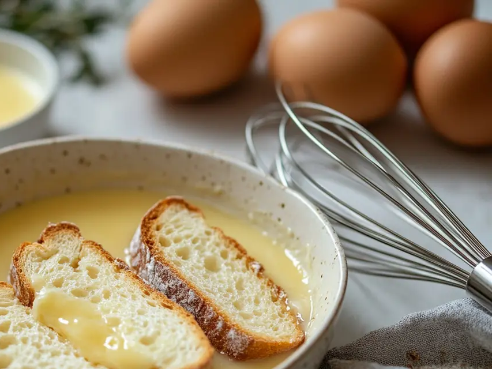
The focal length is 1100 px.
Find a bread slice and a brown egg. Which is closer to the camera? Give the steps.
Bread slice: pixel (119, 307), depth ≈ 37.4 cm
Brown egg: pixel (340, 62), depth ≈ 48.1 cm
Compare the depths: 37.4 < 48.1
Closer to the camera: bread slice
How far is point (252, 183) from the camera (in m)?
0.43
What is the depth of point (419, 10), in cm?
50.0
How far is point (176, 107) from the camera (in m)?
0.54
